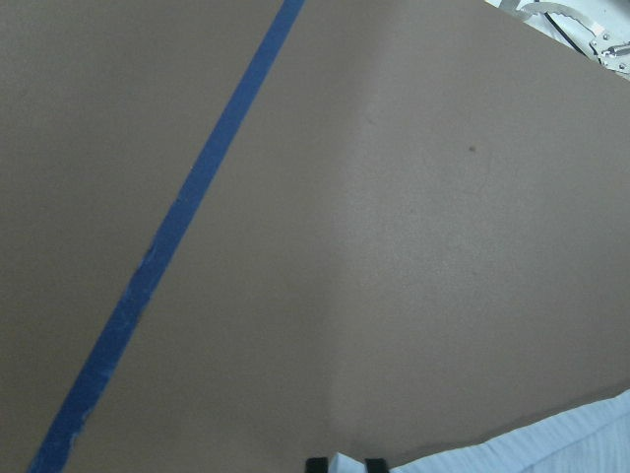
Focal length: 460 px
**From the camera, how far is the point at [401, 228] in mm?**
220 mm

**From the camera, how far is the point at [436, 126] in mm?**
249 mm

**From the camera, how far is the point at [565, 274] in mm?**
238 mm

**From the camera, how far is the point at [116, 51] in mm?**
210 mm

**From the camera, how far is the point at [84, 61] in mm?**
204 mm

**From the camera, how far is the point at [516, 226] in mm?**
240 mm

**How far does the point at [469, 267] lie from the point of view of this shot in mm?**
223 mm

